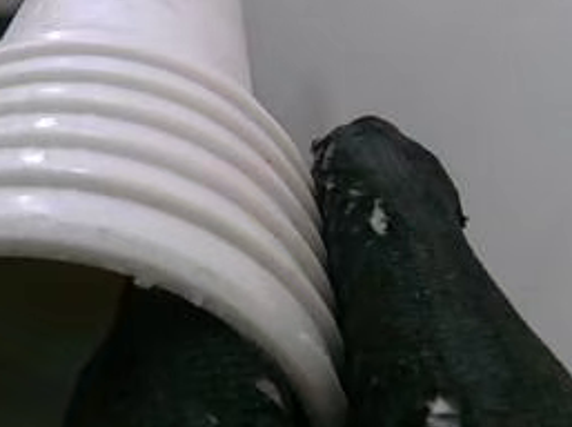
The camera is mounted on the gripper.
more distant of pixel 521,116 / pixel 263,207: pixel 521,116
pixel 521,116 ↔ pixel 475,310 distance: 27.1 cm
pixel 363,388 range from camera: 6.7 cm
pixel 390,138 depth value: 8.7 cm
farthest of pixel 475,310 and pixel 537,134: pixel 537,134
